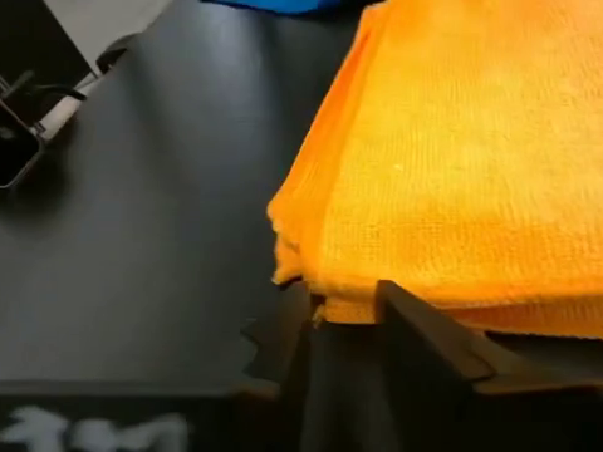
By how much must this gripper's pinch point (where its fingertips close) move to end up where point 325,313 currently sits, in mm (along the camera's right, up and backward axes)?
(-3, -8, -14)

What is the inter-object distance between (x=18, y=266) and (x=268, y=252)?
0.13m

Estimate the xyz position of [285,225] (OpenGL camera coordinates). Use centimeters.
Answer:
(-0.5, 0.0, -13.9)

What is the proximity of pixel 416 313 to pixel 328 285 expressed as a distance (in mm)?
35

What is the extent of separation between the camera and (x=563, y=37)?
6.00 inches

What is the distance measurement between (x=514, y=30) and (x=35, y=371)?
23.1 cm

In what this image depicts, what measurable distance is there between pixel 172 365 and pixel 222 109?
0.493ft

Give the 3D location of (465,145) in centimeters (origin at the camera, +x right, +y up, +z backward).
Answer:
(5.4, 2.6, -13.3)

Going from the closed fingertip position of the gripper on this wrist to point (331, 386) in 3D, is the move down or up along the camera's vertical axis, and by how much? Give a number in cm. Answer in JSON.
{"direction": "down", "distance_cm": 2.8}

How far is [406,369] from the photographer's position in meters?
0.08

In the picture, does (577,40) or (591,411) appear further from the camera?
(577,40)

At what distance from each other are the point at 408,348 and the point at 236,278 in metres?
0.09

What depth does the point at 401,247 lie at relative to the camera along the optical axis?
0.11m

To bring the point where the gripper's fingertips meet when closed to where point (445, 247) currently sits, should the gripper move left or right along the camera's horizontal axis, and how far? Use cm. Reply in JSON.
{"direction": "right", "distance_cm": 2.8}

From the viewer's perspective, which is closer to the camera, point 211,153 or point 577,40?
point 577,40

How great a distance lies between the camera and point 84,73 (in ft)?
7.75

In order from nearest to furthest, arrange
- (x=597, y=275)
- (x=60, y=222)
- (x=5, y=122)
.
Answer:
(x=597, y=275) → (x=60, y=222) → (x=5, y=122)

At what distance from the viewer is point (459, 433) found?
0.06 m

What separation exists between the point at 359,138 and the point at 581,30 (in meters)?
0.09

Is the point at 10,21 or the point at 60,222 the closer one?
the point at 60,222

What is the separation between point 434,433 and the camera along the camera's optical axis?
6.9 centimetres

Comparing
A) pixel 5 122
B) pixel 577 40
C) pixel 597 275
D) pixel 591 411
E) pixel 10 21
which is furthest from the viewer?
pixel 10 21

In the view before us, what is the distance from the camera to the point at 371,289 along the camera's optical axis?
110mm

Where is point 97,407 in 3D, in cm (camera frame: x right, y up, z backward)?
(-1.8, -1.6, -3.5)

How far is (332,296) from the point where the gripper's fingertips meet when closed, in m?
0.007

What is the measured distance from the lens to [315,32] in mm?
266

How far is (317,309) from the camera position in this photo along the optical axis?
0.12 metres
